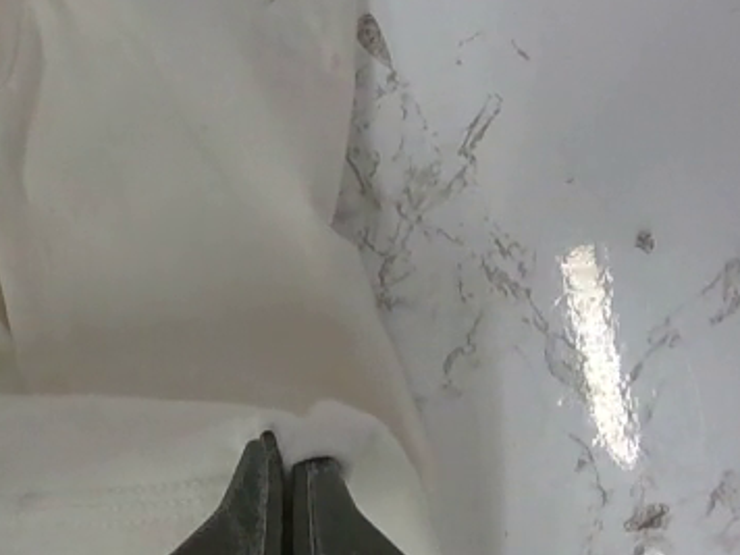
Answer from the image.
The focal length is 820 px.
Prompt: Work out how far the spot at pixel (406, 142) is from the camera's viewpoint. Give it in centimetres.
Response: It's about 23.8 cm away.

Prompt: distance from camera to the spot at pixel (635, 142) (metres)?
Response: The spot at pixel (635, 142) sits about 0.233 m away.

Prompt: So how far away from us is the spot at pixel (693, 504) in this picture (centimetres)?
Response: 24.4 cm or so.

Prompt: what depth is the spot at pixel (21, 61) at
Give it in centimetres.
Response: 23.4 cm.

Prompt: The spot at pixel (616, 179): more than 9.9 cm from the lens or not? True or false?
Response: true

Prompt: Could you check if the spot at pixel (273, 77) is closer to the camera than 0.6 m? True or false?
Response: true

